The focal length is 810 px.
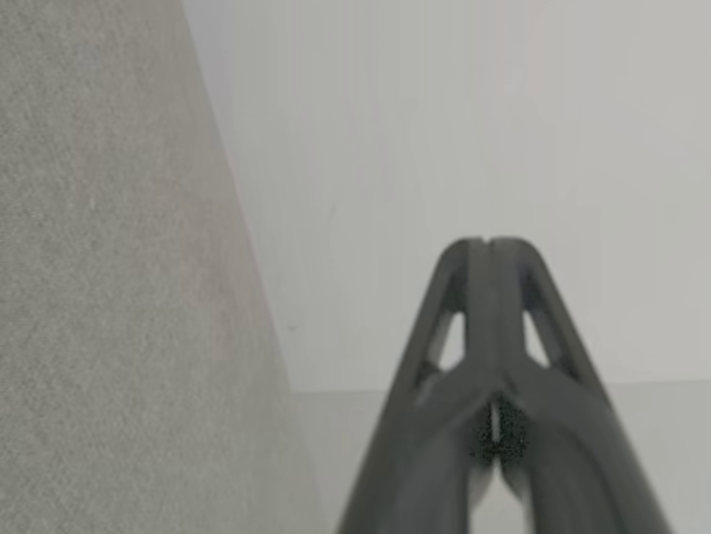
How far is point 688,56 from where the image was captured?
1.669 feet

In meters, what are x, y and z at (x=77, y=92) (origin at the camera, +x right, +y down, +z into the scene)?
(-0.095, -0.062, 0.291)

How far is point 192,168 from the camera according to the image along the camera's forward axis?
1.346 feet

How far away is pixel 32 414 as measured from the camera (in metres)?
0.270

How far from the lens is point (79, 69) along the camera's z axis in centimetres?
29.3

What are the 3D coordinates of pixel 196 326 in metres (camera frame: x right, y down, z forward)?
(-0.074, 0.025, 0.410)

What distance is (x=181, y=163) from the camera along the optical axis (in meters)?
0.389

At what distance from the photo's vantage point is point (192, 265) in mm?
407

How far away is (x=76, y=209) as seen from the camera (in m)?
0.291

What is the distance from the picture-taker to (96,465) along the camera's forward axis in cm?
31.0

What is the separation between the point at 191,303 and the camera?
401 millimetres
